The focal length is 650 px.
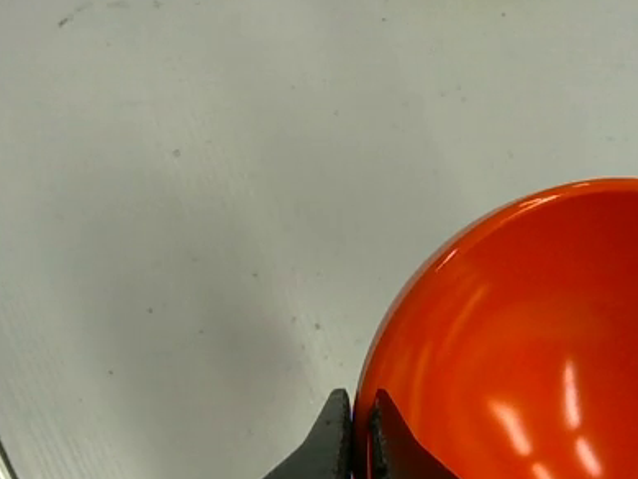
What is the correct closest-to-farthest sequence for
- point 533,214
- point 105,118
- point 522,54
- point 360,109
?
1. point 533,214
2. point 105,118
3. point 360,109
4. point 522,54

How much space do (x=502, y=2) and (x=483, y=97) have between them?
0.077 m

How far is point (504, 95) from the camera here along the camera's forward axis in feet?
1.535

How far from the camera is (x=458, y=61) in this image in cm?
46.3

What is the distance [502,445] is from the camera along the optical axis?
0.173 m

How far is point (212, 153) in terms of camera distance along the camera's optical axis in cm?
40.6

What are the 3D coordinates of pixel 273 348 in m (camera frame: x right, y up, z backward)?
(-0.028, -0.067, -0.393)

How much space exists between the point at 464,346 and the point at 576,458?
4.8cm

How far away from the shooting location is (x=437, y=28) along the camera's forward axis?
18.23 inches

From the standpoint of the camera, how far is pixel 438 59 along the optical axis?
1.505 ft

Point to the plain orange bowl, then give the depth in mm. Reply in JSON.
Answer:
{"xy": [601, 350], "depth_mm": 171}

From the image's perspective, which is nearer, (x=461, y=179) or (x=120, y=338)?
(x=120, y=338)

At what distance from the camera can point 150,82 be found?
404 mm

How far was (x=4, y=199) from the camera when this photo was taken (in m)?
0.371

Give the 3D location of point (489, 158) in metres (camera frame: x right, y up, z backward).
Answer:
(0.121, 0.057, -0.456)

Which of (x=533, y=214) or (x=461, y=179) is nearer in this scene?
(x=533, y=214)

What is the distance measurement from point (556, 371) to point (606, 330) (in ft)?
0.058
